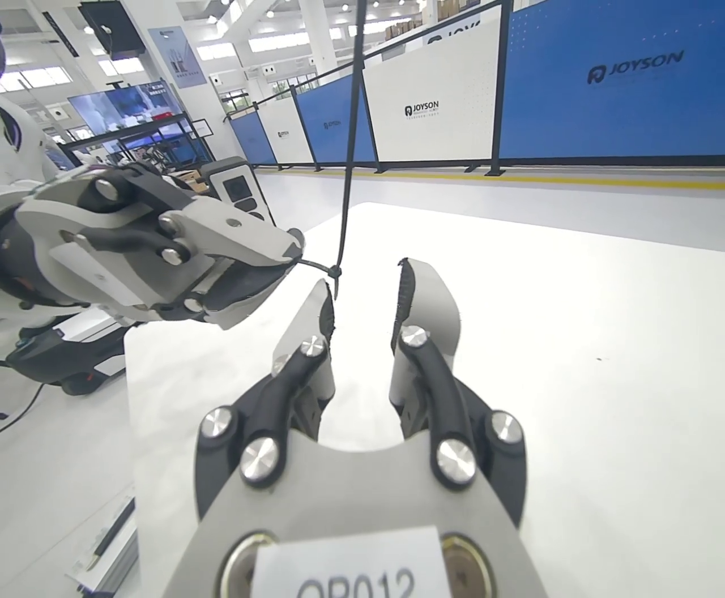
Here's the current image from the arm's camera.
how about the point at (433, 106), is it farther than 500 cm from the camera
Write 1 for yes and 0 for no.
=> 0
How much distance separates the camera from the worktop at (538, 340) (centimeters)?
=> Looks like 25.6 cm.
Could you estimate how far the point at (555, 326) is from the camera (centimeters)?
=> I'd estimate 26.4 cm.
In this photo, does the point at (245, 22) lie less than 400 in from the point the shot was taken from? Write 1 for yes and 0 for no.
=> 1
